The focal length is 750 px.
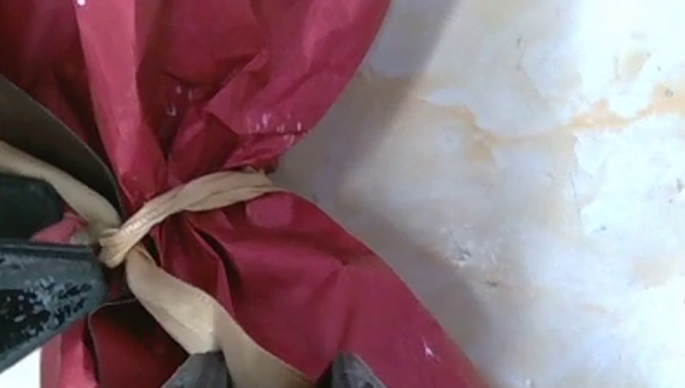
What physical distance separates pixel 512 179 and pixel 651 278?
0.137 ft

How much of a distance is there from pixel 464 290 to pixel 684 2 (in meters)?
0.09

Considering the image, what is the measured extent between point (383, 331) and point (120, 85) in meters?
0.07

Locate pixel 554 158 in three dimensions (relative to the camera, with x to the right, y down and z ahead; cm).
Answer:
(5.4, -0.9, 19.7)

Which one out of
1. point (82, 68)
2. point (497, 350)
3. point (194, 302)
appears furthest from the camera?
point (497, 350)

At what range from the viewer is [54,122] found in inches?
6.04

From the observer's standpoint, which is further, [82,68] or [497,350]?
[497,350]

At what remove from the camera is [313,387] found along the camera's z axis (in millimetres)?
139

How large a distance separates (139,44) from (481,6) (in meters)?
0.10

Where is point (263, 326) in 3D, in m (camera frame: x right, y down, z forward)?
(-0.016, 0.027, 0.148)

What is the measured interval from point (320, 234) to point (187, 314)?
3.5cm

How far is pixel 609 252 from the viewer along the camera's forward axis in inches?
7.48

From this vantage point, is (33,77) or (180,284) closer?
(180,284)

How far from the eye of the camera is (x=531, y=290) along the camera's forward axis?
7.66 inches

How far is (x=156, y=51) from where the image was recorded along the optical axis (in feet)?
0.47

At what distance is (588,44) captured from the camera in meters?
0.20

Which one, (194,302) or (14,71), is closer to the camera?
(194,302)

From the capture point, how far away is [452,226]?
0.664ft

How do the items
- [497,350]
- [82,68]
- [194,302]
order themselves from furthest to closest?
[497,350]
[82,68]
[194,302]

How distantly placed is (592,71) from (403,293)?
0.08 meters

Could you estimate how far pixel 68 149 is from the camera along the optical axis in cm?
15.6

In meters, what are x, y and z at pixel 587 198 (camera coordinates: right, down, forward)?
(0.061, 0.002, 0.193)

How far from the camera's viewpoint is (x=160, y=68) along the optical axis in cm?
14.7
